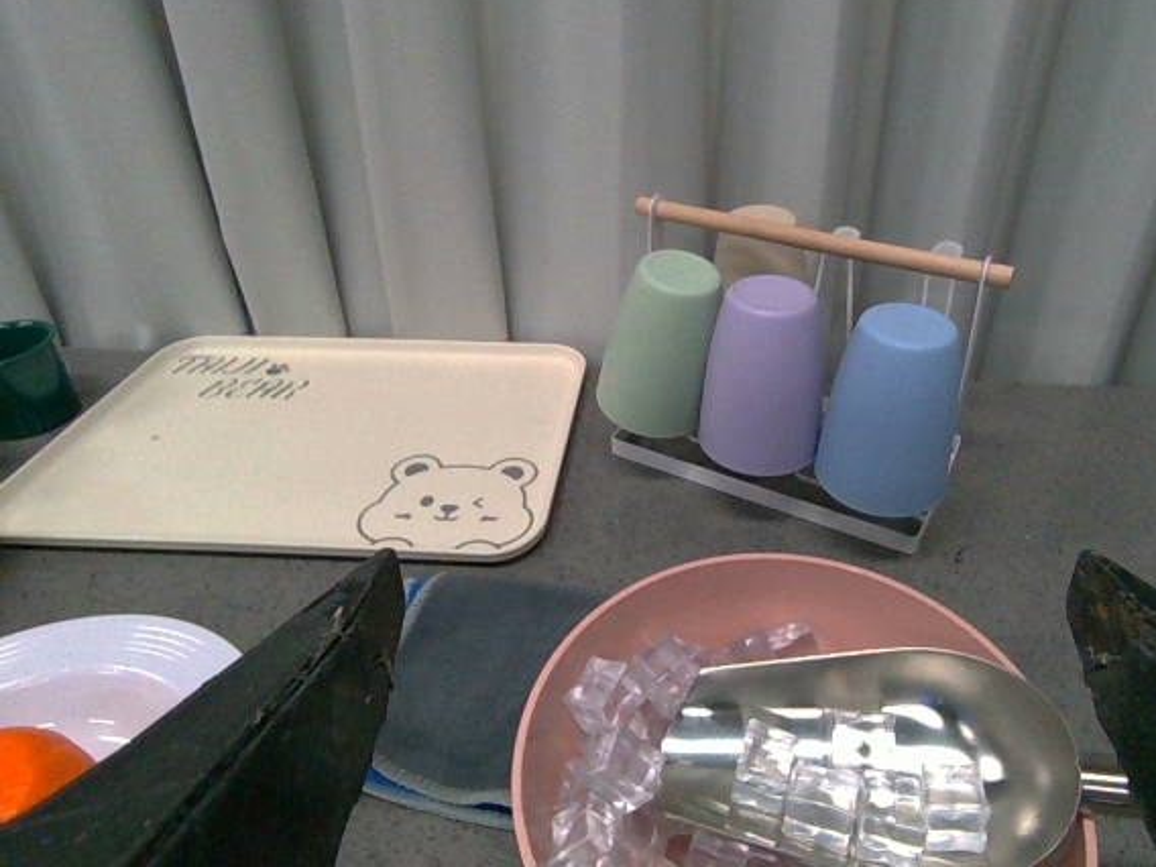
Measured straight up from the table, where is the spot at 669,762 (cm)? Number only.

7.8

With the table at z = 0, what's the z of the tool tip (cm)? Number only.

28.6

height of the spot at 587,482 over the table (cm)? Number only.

0.0

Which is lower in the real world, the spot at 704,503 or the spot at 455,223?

spot at 704,503

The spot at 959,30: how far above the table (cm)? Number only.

28.1

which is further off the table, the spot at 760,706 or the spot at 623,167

spot at 623,167

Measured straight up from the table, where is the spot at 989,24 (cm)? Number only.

28.7

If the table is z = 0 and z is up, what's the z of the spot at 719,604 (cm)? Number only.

8.0

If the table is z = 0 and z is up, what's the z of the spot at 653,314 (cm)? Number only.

14.2

